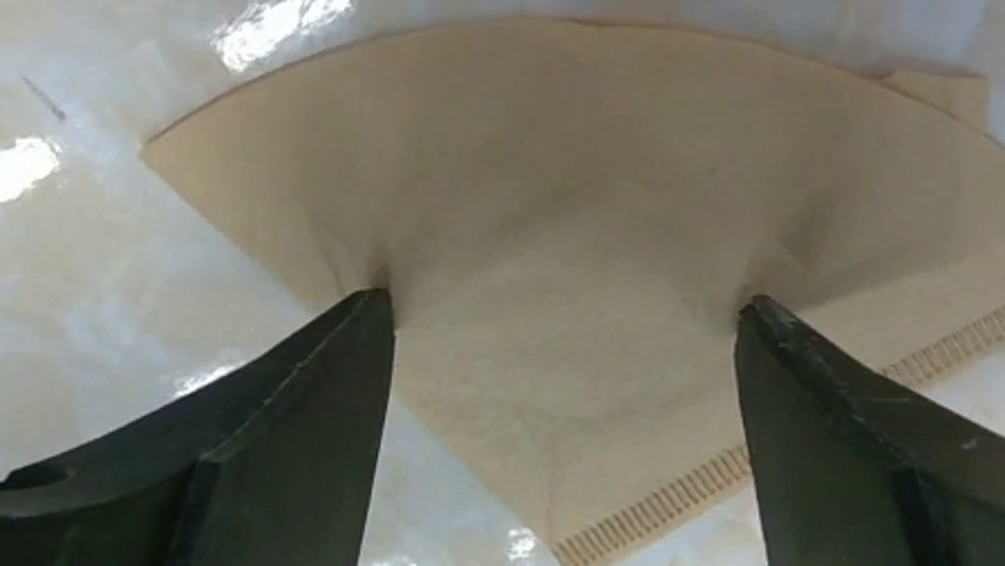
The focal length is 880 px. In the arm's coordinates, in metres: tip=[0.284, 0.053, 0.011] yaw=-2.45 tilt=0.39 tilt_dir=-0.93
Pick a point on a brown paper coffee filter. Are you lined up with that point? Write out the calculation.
Brown paper coffee filter: at (569, 195)
Spot straight below the gripper: (558, 315)
Gap right in the image ~ 0.001 m
Gap up in the image ~ 0.024 m
Image right, in the arm's axes = (cos(yaw), sin(yaw)) = (cos(-2.45), sin(-2.45)) = (-0.770, -0.638)
Image up, in the arm's axes = (-sin(yaw), cos(yaw)) = (0.638, -0.770)
Move = gap right * image right + gap up * image up = 0.001 * (-0.770, -0.638) + 0.024 * (0.638, -0.770) = (0.015, -0.019) m
Goal = tip + move = (0.284, 0.053) + (0.015, -0.019) = (0.299, 0.034) m
Distance to move = sqrt(0.015**2 + (-0.019)**2) = 0.024 m
Lined up (within 0.02 m)? 0.024 >= 0.02, so no
